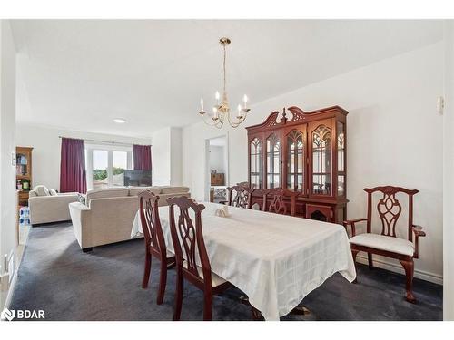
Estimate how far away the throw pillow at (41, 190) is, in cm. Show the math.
Edge pixels: (31, 190), (49, 190)
Real span ≈ 36.9 cm
Span in the image = 49 - 31 = 18 px
Focal length ≈ 210 px
Distance from the camera = focal length * real span / span in the image = 210 * 36.9 / 18 = 430.5 cm
